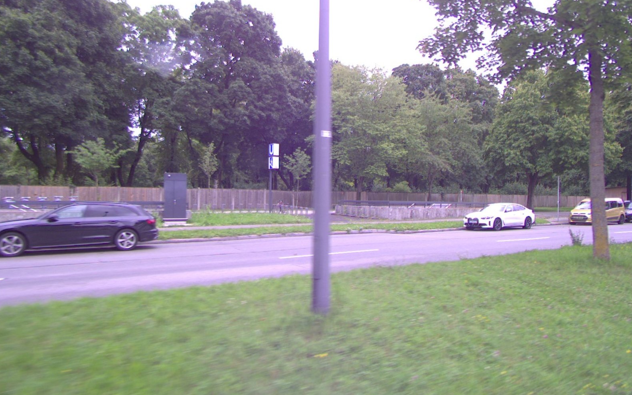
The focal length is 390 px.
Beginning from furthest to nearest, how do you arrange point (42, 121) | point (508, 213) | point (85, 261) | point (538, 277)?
point (42, 121), point (508, 213), point (85, 261), point (538, 277)

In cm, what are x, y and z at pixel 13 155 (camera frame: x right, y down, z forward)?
(-3697, -491, 4684)

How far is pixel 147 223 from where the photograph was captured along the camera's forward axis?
12.1m

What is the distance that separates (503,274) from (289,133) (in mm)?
38658

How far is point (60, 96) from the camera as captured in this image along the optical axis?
27718mm

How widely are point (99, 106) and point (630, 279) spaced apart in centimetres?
3610

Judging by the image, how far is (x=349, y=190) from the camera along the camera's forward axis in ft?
138

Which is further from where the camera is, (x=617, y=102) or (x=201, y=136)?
(x=201, y=136)

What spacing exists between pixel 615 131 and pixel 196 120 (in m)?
42.9

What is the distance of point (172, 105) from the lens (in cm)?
3305

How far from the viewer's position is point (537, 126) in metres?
36.2

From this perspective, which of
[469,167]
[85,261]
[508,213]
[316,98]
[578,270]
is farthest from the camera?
[469,167]

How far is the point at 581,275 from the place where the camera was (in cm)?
639

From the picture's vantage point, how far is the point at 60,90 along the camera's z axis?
27768mm

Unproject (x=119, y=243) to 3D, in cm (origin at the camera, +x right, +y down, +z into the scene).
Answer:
(-589, 133, 1159)

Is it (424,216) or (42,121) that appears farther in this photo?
(42,121)

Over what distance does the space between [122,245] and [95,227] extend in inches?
36.5

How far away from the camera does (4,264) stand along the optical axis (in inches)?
334

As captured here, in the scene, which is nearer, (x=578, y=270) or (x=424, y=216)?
(x=578, y=270)

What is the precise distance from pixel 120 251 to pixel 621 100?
1561 cm

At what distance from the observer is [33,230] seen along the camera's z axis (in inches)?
413

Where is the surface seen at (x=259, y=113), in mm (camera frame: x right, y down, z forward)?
(-4941, -7068, 34110)

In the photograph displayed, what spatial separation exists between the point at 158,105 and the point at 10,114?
396 inches
